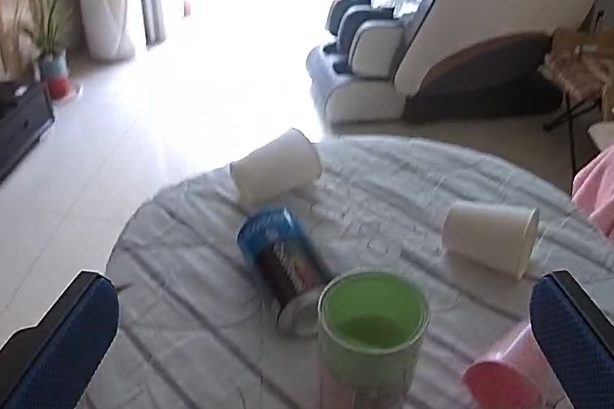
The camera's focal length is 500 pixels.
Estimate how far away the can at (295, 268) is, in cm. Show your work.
Real span ≈ 5.4 cm
Endpoints: (264, 284), (319, 257)
Apparent span = √((319 - 264)² + (284 - 257)²) = 61 px
Depth = focal length · real span / apparent span = 500 · 5.4 / 61 = 44.3 cm
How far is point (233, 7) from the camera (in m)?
3.439
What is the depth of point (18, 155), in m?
1.781
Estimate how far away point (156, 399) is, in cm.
35.0
